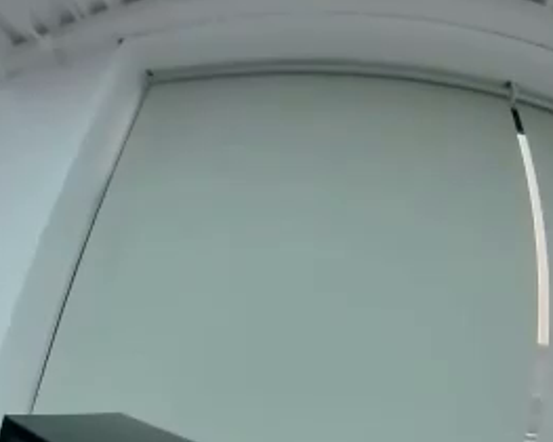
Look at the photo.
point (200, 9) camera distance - 135.4 cm
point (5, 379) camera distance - 73.5 cm
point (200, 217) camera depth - 114.9 cm
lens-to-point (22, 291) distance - 85.0 cm
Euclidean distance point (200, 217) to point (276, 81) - 73.5 cm
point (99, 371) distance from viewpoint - 89.4 cm
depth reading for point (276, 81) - 144.7 cm
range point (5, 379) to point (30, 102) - 142.2 cm
